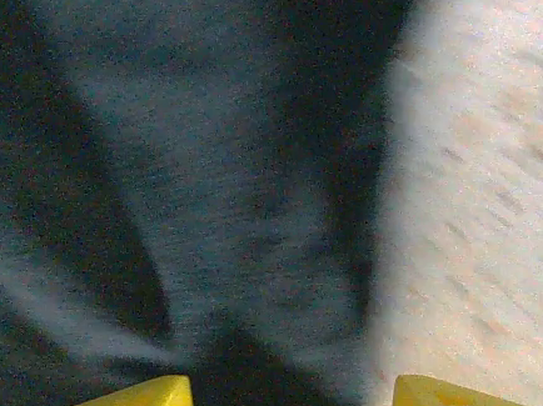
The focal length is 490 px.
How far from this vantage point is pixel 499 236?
0.295ft

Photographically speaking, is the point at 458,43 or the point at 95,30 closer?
the point at 458,43

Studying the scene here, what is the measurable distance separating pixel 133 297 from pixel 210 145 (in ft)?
0.143

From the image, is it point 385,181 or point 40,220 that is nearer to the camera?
point 385,181

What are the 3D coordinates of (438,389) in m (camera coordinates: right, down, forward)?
(0.028, 0.031, 0.080)

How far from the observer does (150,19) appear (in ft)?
0.359

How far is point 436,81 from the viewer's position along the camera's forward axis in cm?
9.0

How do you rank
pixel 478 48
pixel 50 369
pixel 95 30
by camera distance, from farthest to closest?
pixel 50 369 → pixel 95 30 → pixel 478 48

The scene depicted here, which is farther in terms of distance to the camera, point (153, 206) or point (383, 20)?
point (153, 206)

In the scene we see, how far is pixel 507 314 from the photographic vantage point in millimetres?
92

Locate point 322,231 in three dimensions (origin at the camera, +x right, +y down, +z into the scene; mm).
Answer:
(11, 6, 102)

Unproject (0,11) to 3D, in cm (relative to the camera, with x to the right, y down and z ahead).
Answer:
(-6.7, -4.7, 12.3)

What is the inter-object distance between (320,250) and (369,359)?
2.6 cm

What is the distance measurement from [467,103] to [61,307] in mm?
111

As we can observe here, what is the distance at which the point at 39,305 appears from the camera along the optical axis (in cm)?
13.4

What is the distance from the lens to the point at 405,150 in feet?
0.308

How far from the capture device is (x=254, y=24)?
101 mm

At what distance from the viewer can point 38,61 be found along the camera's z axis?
0.119 metres

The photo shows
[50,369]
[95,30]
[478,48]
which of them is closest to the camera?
[478,48]

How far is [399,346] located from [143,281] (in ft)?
0.201

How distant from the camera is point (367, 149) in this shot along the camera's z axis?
96 millimetres

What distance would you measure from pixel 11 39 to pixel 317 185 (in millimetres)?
84

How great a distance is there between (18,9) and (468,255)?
0.118 meters
